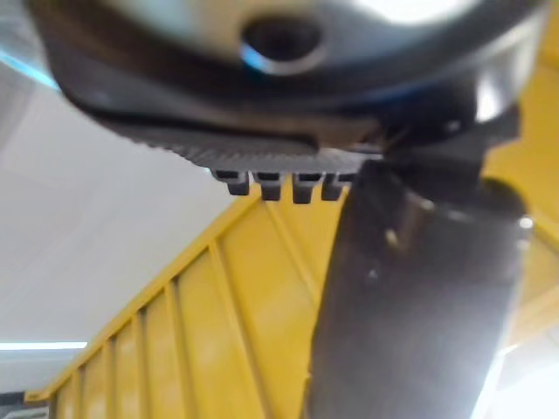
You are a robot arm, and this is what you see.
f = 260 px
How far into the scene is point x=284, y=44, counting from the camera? About 42 millimetres.
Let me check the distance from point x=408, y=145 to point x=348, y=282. About 30 millimetres.
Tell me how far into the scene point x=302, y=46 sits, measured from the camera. About 42 millimetres.
